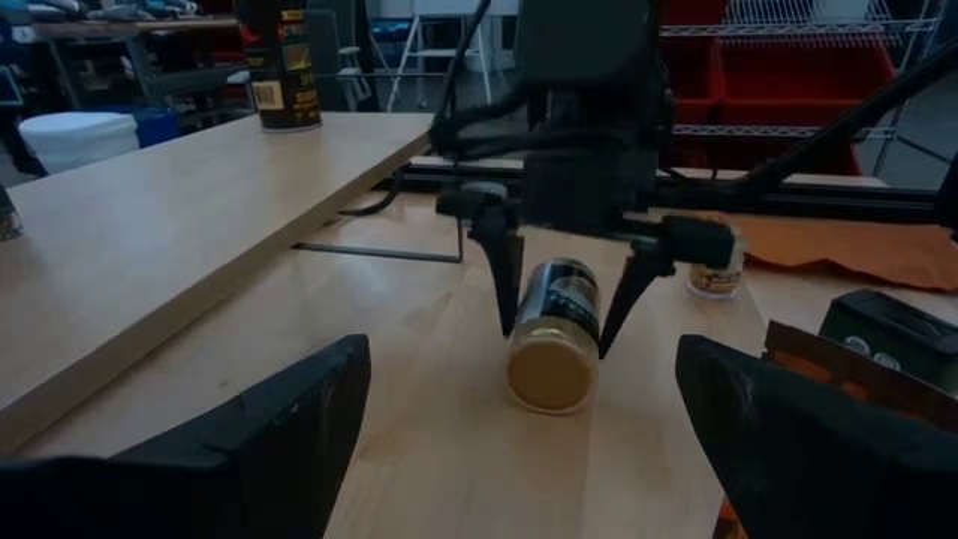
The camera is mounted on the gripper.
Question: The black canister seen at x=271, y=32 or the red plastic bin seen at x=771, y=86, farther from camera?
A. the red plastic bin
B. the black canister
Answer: A

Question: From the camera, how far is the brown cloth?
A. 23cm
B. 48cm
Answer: B

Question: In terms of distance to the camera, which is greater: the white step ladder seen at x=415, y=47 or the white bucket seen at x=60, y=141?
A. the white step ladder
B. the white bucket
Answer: A

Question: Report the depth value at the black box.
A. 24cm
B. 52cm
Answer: A

